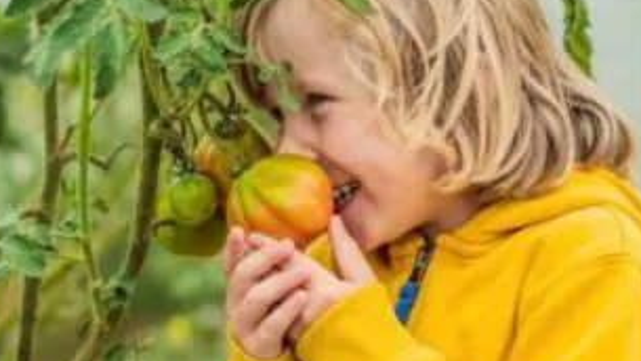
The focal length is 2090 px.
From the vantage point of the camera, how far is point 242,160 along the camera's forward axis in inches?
55.6

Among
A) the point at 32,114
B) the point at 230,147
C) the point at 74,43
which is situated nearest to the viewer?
the point at 74,43

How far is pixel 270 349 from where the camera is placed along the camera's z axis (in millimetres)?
1403

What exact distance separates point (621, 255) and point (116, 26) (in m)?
0.40

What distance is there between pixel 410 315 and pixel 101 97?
33 centimetres

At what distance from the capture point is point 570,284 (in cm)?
139

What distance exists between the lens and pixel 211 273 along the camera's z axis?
12.3ft

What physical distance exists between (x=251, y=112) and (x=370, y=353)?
180 millimetres

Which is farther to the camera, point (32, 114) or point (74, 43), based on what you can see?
point (32, 114)

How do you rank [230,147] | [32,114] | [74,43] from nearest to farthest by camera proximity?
[74,43]
[230,147]
[32,114]

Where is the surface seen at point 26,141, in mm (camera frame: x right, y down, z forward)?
(-565, -74, 4002)

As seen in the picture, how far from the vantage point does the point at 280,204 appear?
1318 mm

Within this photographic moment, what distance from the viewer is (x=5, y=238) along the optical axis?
4.33ft

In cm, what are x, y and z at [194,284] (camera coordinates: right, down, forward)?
(-21, 17, 347)

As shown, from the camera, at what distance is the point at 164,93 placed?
1.33 metres

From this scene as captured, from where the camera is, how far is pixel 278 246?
1.34m

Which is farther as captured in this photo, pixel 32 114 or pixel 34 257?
pixel 32 114

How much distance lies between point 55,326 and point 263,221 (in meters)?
1.23

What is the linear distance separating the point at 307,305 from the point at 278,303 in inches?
0.8

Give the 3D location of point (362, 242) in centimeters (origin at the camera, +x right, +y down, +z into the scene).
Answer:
(3, 4, 145)

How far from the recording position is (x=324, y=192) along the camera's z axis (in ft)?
4.38

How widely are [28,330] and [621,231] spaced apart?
43cm
